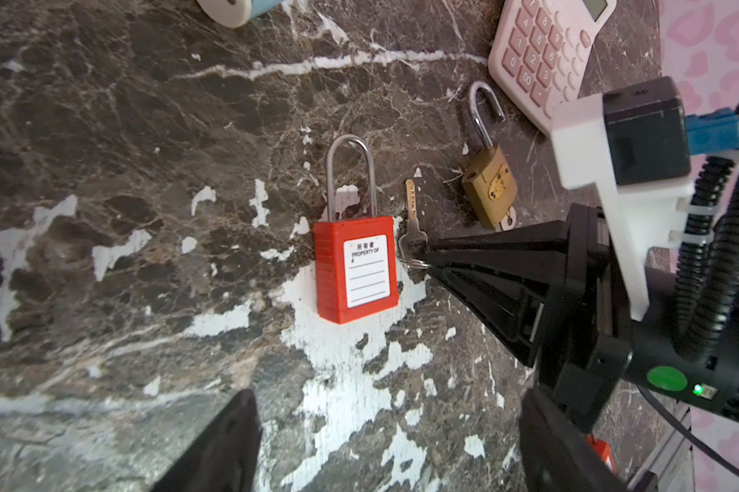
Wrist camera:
Prompt: Scanning the image right to left, which of the brass padlock at (489, 184) or the red padlock at (356, 245) would the arm reach last?
Response: the red padlock

Prompt: Trading the positions of the red padlock at (356, 245) and the pink calculator, which of them, the pink calculator or the red padlock at (356, 245), moves to the right?
Response: the red padlock

Prompt: Holding the pink calculator still, which way must the gripper be shifted, right or left as the camera sees it, to end up at the pink calculator?
Response: right

Prompt: With depth measured from the camera, does `depth(the pink calculator) < depth(the red padlock at (356, 245))` hold?
Response: no

